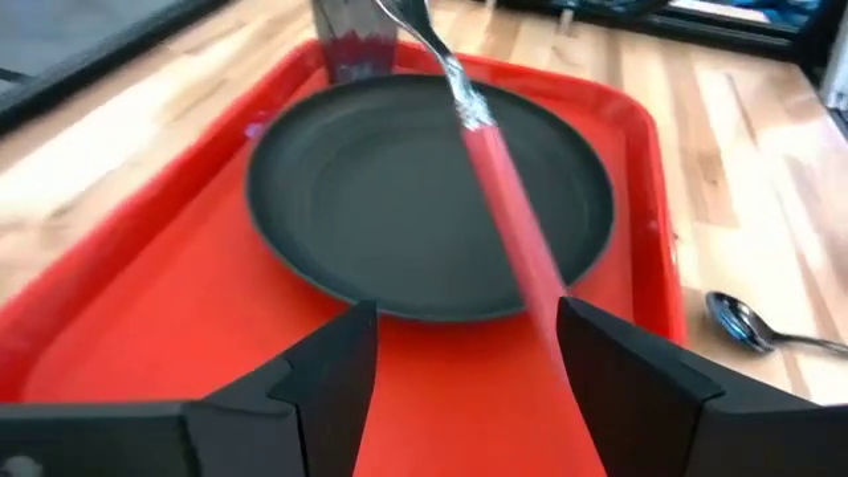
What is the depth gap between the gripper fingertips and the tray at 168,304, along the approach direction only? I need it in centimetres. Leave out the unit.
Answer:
12.6
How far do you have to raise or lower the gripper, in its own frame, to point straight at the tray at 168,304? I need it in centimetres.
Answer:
down 6.4
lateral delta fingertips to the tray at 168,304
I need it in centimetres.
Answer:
left 16.3
